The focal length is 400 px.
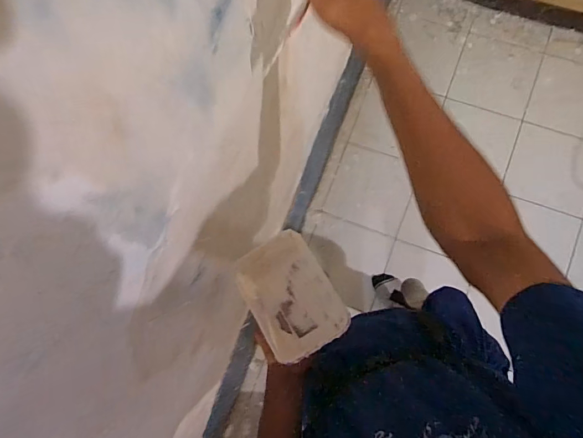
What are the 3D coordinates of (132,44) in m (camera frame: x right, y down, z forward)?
(-0.112, -0.123, 0.281)

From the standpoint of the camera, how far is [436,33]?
164.6 cm

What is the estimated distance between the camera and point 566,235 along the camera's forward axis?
1494 millimetres

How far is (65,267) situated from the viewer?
0.294 metres

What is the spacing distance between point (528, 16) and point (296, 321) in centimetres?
166.2

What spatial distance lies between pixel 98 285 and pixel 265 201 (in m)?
0.478

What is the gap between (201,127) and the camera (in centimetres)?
43.0

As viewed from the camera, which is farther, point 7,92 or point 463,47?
point 463,47

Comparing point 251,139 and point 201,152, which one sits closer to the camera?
point 201,152

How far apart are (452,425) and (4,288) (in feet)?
1.717

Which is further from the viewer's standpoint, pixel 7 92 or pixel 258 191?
pixel 258 191

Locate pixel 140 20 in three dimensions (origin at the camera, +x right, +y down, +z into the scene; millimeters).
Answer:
(-106, -140, 282)

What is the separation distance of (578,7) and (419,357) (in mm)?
1564

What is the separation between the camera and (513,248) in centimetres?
37.0

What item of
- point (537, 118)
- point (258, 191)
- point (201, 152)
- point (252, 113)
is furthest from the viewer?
point (537, 118)

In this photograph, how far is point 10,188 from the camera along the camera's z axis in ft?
0.742

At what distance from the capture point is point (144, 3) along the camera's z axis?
28.1cm

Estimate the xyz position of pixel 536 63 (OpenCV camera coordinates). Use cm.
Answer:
(92.9, -59.0, 151.7)

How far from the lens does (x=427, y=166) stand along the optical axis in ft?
1.306

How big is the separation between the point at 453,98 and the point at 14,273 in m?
1.733

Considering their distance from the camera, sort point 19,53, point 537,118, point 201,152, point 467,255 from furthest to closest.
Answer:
point 537,118 > point 201,152 > point 467,255 > point 19,53

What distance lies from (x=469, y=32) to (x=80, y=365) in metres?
1.785

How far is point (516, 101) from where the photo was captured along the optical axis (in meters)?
1.565
